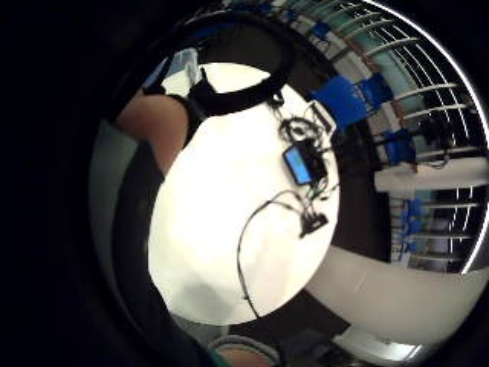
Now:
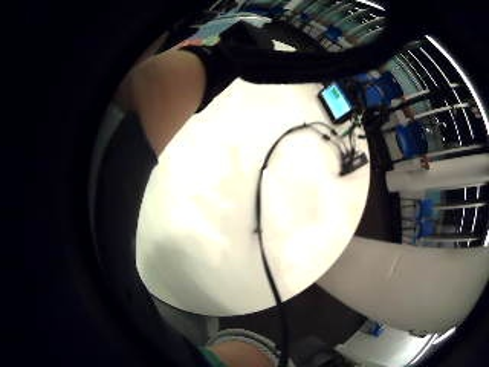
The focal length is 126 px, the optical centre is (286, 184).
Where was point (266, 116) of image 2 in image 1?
[230, 206]
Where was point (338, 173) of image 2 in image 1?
[301, 234]
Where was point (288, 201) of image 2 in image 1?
[256, 265]
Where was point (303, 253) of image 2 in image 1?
[272, 290]
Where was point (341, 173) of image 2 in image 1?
[304, 233]
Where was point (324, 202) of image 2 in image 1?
[285, 260]
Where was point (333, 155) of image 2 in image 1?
[296, 220]
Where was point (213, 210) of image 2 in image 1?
[211, 277]
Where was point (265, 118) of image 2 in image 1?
[229, 208]
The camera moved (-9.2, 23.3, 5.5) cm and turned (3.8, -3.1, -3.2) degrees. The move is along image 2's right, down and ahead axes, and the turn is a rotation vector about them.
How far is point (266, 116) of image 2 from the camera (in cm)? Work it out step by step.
In image 1: (230, 206)
Lens distortion: too large to triangulate
Depth by eye ≈ 26.6 cm
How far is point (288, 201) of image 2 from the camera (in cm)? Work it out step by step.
In image 1: (256, 265)
Lens distortion: too large to triangulate
Depth by eye ≈ 26.0 cm
